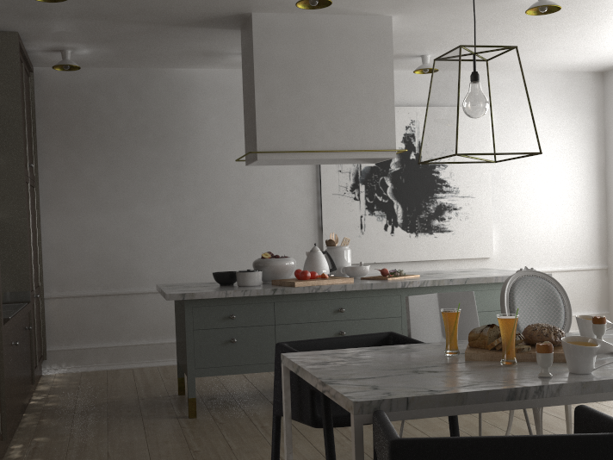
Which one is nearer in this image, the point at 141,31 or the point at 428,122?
the point at 428,122

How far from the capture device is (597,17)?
204 inches

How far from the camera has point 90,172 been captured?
594 cm

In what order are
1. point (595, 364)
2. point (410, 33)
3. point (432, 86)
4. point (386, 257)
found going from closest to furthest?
point (595, 364), point (432, 86), point (410, 33), point (386, 257)

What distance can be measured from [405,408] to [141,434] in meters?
2.27

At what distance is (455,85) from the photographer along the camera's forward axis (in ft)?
8.30

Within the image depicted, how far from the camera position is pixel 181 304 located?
14.7ft

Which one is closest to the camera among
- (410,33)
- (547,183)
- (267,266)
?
(267,266)

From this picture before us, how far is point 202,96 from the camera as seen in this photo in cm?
617

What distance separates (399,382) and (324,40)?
2.99 metres

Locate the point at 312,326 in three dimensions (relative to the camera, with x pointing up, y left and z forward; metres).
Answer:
(-0.56, -0.03, 4.46)

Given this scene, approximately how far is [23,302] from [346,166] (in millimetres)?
2876

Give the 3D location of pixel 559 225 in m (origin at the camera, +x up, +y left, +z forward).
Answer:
(0.04, -2.27, 6.99)

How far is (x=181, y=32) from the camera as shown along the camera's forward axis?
504 cm

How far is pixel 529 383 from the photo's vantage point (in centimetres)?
221

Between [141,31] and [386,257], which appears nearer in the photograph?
[141,31]

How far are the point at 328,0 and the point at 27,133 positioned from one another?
2480 millimetres

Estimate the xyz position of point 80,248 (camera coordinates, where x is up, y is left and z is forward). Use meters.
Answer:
(-0.14, 1.77, 5.91)

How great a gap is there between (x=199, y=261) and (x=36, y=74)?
192 cm

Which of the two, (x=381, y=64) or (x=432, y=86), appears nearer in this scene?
(x=432, y=86)

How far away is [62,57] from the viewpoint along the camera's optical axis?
5.37 m

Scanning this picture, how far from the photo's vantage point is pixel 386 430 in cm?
176

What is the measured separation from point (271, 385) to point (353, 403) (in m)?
3.17
